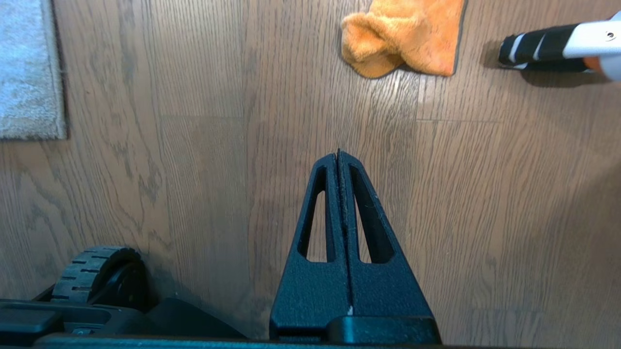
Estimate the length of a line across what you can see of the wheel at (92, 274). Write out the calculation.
Physical size ≈ 12.3 cm
Endpoints: (63, 272), (146, 278)
Size in the image = √((146 − 63)² + (278 − 272)²) = 83 px
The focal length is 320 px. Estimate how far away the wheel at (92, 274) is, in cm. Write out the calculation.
Distance from the camera = focal length × physical size / size in the image = 320 × 12.3 / 83 = 47.4 cm
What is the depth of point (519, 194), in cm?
48.1
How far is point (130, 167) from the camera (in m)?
0.492
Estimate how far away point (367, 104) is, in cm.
45.8
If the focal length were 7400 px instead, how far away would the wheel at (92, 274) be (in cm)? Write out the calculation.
Distance from the camera = focal length × physical size / size in the image = 7400 × 12.3 / 83 = 1096.6 cm
